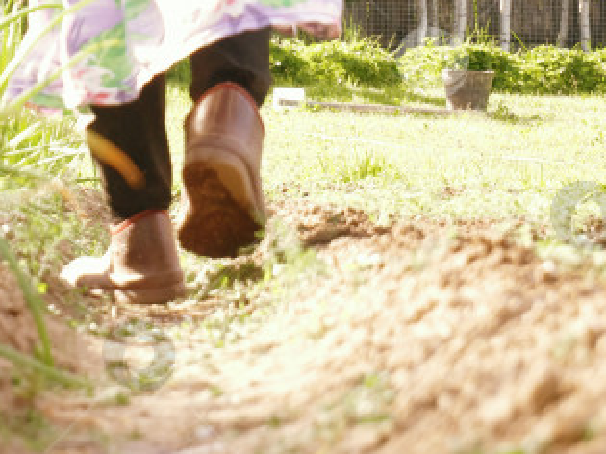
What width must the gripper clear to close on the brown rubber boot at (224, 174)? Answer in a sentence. I'd estimate 12 centimetres.
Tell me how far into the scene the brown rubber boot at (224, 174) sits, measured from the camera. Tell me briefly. Close to 278 centimetres.
